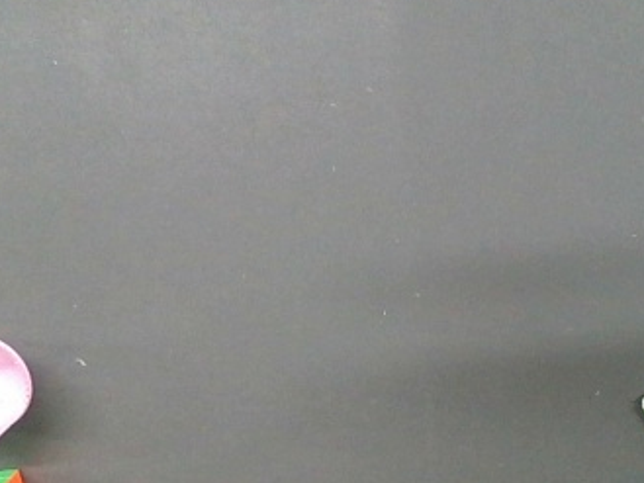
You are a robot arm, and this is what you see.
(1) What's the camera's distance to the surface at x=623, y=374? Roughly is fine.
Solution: 0.57 m.
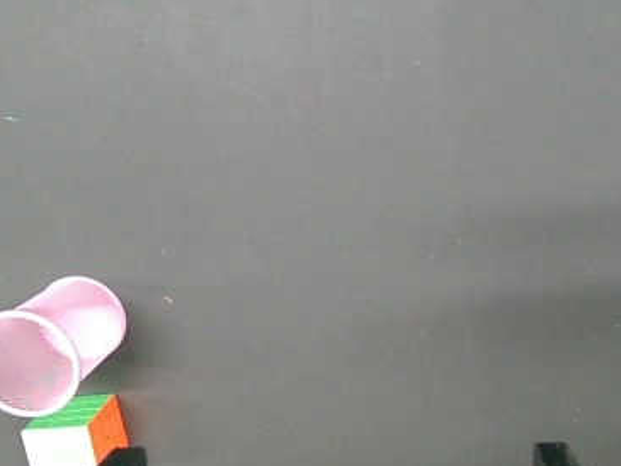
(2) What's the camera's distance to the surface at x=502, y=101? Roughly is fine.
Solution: 0.52 m.
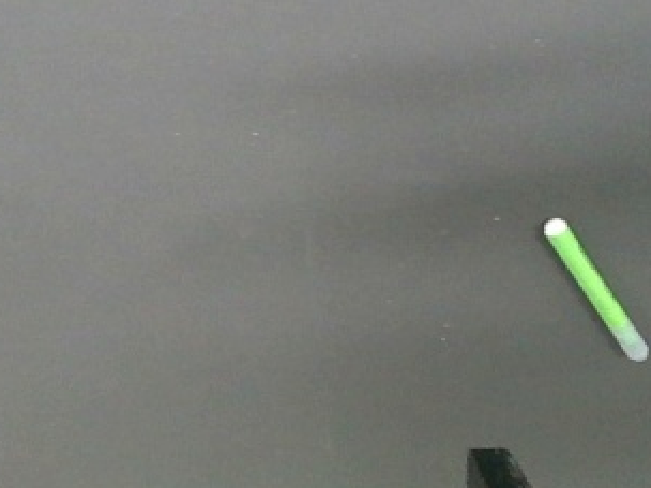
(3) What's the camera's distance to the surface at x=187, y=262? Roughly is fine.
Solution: 0.57 m.
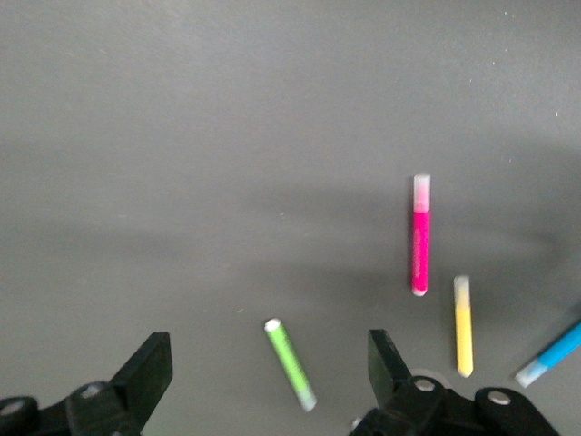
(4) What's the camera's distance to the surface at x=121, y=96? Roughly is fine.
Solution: 0.32 m.
